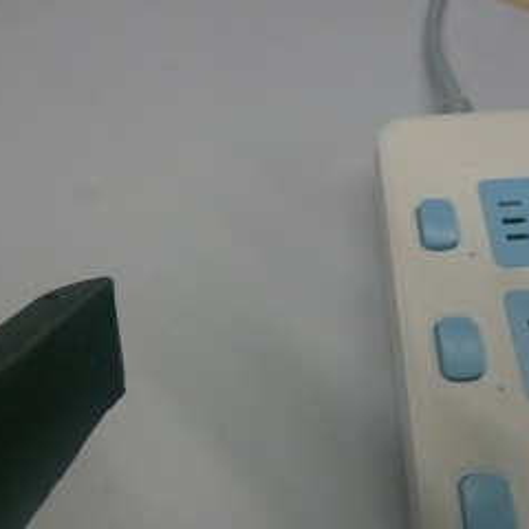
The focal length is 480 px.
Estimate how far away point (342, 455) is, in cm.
15.2
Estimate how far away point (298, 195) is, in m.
0.203
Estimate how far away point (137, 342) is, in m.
0.175
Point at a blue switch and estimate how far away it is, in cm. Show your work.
Position in the image: (439, 230)
Edge pixels: (419, 224), (457, 224)
Size in the image = 457 - 419 = 38 px
Real size ~ 1.2 cm
Distance = focal length * real size / size in the image = 480 * 1.2 / 38 = 15.2 cm
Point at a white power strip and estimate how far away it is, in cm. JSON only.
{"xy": [525, 457], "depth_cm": 12.1}
